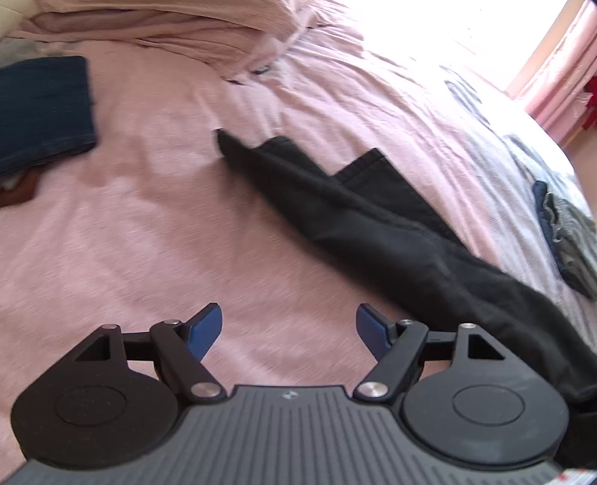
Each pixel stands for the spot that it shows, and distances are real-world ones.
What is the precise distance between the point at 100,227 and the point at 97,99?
23.3 cm

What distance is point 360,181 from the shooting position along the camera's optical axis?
13.74 inches

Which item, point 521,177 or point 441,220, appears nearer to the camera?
point 441,220

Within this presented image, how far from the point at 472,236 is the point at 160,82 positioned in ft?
1.757

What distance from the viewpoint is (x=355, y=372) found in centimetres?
23.4

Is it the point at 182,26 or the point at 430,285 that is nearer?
the point at 430,285

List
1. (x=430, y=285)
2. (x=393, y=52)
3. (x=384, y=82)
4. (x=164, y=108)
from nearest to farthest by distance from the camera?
(x=430, y=285) → (x=164, y=108) → (x=384, y=82) → (x=393, y=52)

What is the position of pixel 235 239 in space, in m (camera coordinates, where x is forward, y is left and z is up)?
(0.277, 0.061, 0.003)

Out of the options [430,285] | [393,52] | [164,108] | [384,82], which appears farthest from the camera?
[393,52]

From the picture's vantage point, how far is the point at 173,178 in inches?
11.33

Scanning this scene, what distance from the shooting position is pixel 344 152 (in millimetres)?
379

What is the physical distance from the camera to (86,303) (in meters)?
0.197

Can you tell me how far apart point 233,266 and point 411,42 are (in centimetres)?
100.8

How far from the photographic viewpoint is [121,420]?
0.044 meters

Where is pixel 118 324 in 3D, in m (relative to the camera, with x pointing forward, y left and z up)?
(0.201, 0.152, -0.069)

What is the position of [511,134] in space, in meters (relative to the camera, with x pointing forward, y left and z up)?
(0.665, -0.671, 0.339)

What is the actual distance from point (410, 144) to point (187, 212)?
36.7 centimetres

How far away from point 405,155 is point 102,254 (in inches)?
16.81

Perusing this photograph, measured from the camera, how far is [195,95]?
1.172 ft

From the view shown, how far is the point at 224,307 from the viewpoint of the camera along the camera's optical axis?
0.781 ft

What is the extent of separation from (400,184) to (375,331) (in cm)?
28.9

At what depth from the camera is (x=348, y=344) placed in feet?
0.814

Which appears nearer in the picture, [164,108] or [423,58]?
[164,108]
